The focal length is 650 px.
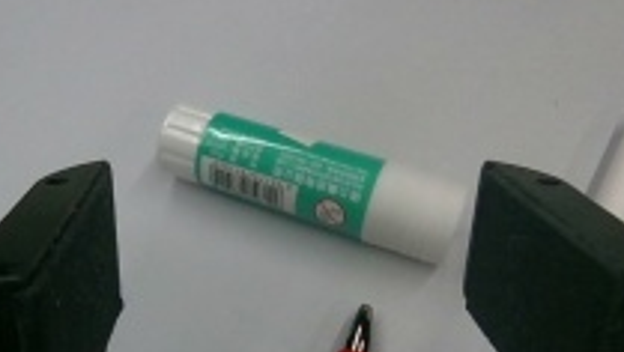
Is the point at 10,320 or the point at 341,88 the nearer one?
the point at 10,320

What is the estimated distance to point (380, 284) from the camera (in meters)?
0.20

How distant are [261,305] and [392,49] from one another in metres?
0.11

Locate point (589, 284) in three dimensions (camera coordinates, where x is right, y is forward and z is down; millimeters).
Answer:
(34, 83, 14)

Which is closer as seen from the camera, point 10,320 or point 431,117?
point 10,320

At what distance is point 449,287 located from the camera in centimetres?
20.1

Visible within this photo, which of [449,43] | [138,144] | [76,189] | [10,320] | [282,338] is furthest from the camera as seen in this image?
[449,43]

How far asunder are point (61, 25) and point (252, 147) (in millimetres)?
121

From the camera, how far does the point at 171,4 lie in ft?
0.90

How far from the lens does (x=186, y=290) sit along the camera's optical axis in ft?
0.66

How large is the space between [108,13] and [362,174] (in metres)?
0.14

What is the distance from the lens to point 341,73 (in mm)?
250

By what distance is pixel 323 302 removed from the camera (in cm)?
19.9

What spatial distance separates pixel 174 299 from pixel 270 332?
1.28 inches

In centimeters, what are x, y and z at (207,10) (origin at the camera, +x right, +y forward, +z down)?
(-4.4, 27.1, -6.8)

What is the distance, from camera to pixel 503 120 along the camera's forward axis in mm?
236

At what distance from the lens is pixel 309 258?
20.7cm

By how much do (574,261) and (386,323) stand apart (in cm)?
11.5

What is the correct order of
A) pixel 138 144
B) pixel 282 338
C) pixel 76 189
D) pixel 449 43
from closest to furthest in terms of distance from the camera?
pixel 76 189 < pixel 282 338 < pixel 138 144 < pixel 449 43

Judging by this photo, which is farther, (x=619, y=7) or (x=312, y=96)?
(x=619, y=7)

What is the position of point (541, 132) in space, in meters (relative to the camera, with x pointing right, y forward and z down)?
(0.078, 0.233, -0.014)

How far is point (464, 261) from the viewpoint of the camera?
0.21m

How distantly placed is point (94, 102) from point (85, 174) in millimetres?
155
